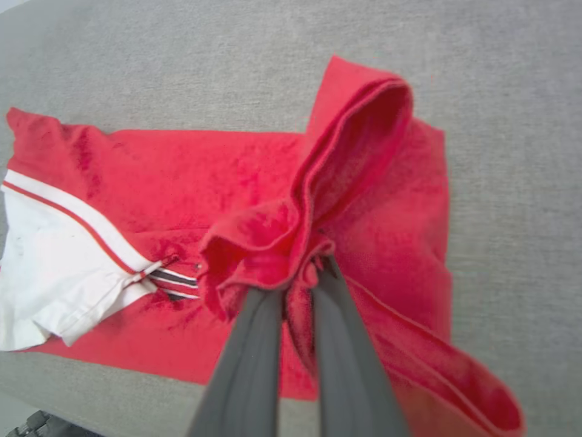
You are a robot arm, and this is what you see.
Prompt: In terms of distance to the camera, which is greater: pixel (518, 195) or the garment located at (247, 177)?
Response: The garment located at (247, 177), it's more distant.

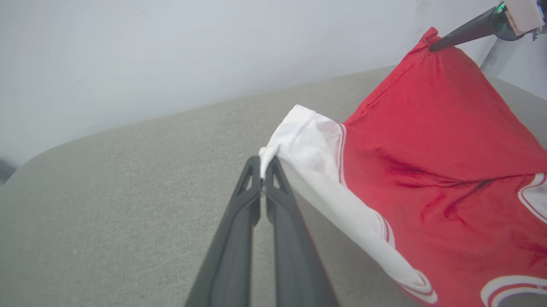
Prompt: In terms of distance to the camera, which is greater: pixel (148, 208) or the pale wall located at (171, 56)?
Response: The pale wall located at (171, 56), it's more distant.

